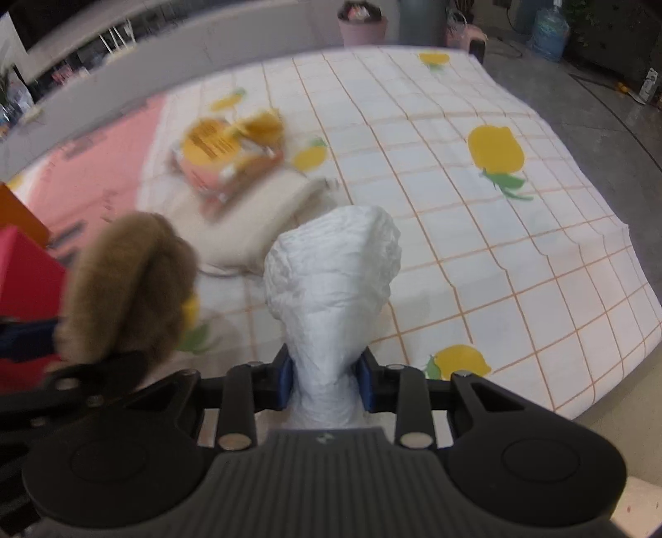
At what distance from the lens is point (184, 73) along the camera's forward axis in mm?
1204

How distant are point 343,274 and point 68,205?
1.354ft

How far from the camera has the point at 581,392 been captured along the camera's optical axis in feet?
0.554

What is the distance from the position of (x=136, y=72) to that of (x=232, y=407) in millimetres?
1766

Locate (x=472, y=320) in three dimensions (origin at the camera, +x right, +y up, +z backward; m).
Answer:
(0.104, -0.030, -0.205)

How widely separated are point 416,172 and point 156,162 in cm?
29.1

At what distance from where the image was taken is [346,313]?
0.103 metres

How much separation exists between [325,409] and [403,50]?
530mm

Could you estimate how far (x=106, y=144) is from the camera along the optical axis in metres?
0.350

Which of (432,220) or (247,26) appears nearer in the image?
(432,220)

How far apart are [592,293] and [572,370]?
0.078 meters

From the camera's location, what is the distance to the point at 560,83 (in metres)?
1.143

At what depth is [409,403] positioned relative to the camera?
0.240ft

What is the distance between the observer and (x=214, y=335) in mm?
213

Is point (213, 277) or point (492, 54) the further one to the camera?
point (492, 54)

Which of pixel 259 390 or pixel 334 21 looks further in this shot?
pixel 334 21

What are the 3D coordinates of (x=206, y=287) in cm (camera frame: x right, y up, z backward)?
(-9.5, -0.7, -23.0)

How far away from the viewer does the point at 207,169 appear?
0.797 feet

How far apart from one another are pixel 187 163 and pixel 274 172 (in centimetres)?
8.2

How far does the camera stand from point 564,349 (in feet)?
0.610

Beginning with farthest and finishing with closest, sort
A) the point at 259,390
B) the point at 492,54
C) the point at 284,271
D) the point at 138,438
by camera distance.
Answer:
the point at 492,54, the point at 284,271, the point at 259,390, the point at 138,438

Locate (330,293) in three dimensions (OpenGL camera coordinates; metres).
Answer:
(0.001, -0.005, -0.106)

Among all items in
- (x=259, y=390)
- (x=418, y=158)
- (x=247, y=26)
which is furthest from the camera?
(x=247, y=26)
